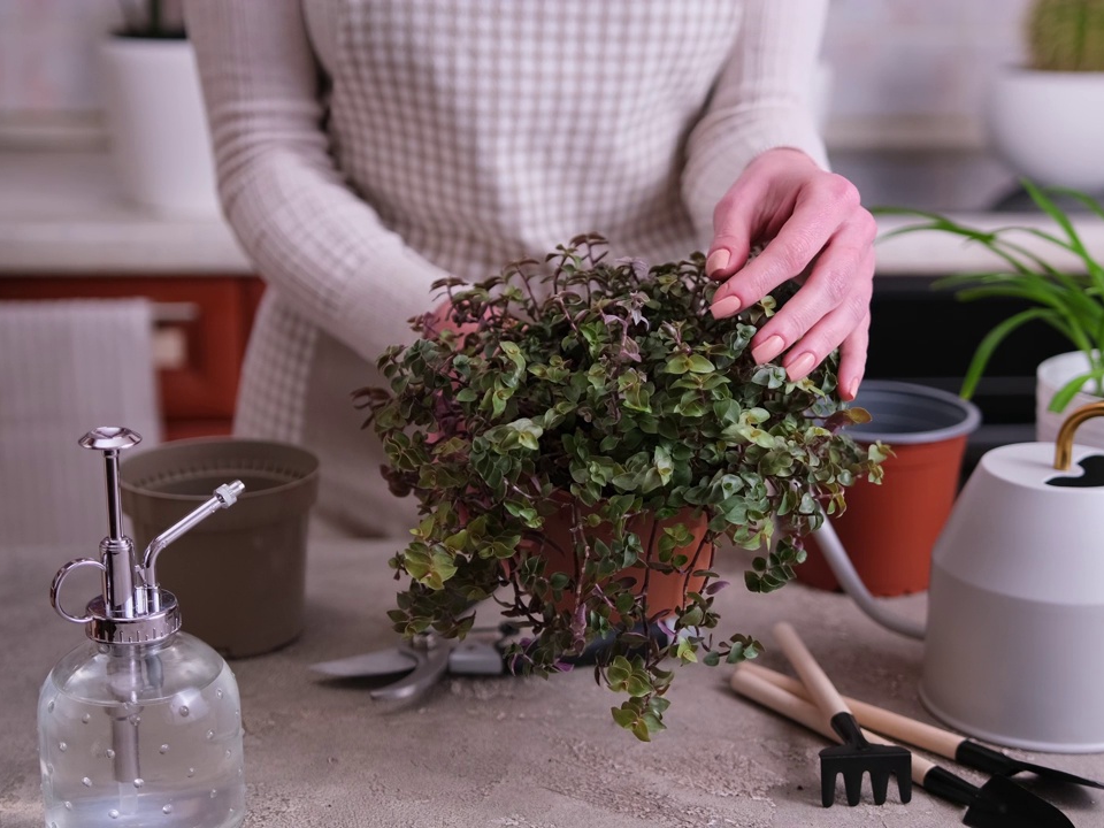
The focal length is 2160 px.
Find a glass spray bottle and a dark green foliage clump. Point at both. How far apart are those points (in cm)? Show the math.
Glass spray bottle: pixel (138, 695), depth ≈ 103.6 cm
Dark green foliage clump: pixel (600, 461), depth ≈ 103.7 cm
Difference in the image plane ≈ 24.8 cm
Depth difference = 103.7 − 103.6 = 0.1 cm
Distance = √(difference in the image plane² + depth difference²) = √(24.8² + 0.1²) = 24.8 cm
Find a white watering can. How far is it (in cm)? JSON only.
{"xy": [1062, 597], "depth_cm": 111.9}
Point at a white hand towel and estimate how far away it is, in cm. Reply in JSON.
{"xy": [24, 415], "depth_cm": 216.3}
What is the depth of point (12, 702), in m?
1.199
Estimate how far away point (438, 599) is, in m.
1.094
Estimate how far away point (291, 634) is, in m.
1.266
